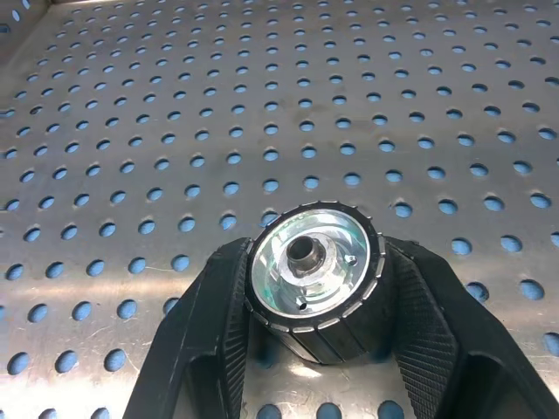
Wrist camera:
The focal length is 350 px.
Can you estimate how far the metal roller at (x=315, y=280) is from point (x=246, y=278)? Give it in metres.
0.019 metres.
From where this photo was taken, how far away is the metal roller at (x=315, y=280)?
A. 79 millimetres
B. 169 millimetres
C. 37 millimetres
A.
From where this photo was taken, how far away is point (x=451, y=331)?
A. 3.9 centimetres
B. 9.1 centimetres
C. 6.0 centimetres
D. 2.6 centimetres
C.
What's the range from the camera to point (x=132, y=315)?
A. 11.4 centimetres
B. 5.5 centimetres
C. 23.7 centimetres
A.
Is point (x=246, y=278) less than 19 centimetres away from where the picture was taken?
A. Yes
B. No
A.
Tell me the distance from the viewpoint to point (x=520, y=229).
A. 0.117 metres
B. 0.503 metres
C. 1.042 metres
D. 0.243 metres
A.
